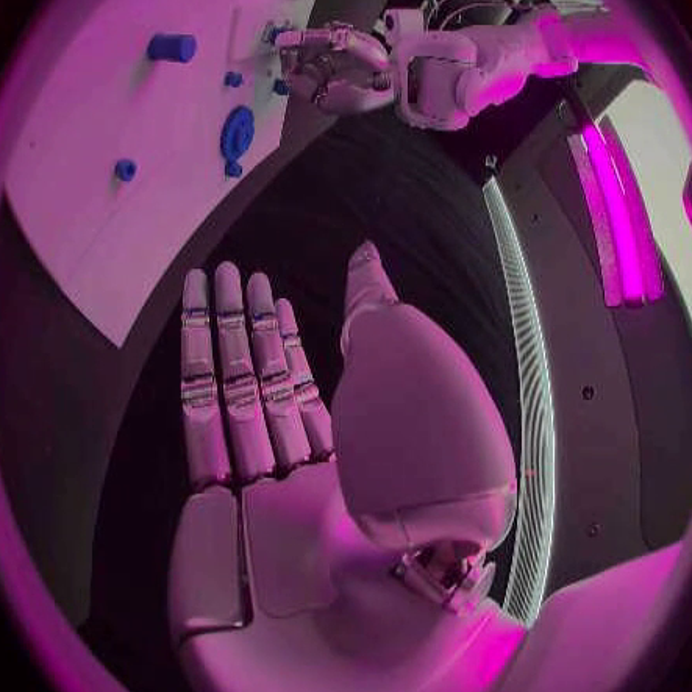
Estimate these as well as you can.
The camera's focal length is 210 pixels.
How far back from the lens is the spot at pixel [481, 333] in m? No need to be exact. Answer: 1.2 m
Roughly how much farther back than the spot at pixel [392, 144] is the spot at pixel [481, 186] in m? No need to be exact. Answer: 0.9 m
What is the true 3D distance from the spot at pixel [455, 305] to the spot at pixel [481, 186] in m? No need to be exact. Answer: 2.3 m
